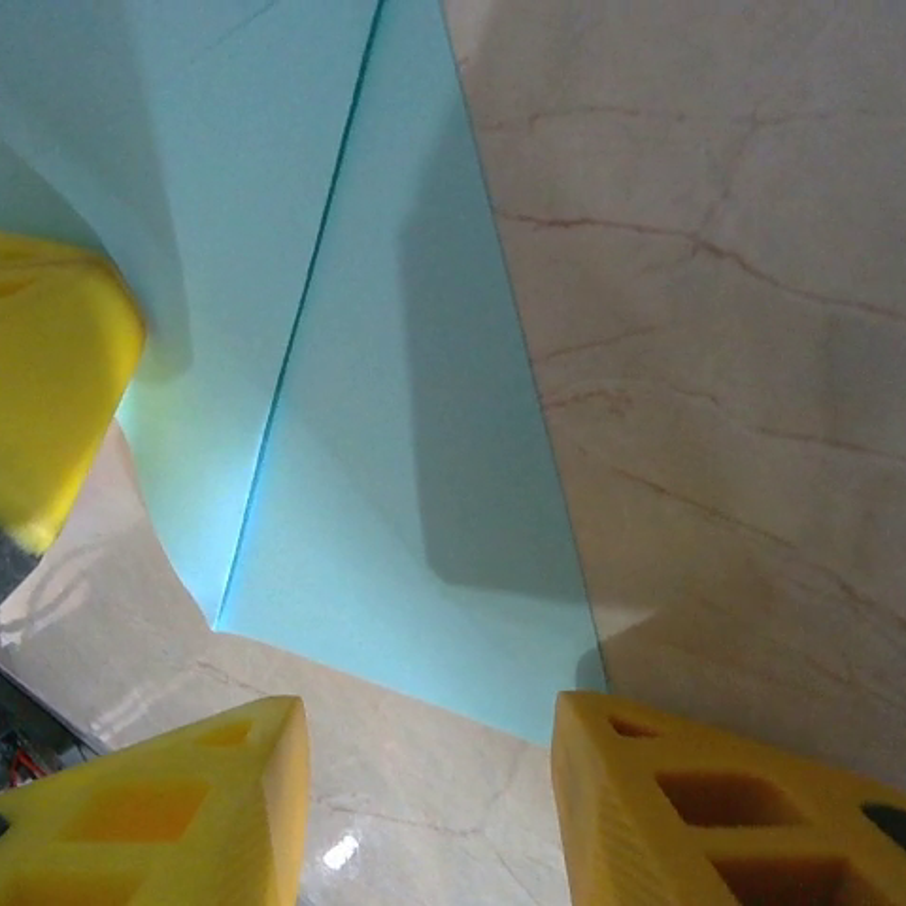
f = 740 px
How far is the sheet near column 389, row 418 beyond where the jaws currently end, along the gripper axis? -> around 1.6 centimeters
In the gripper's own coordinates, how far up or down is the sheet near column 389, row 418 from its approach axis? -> up: 3.6 centimeters
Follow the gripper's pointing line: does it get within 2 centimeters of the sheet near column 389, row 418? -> no
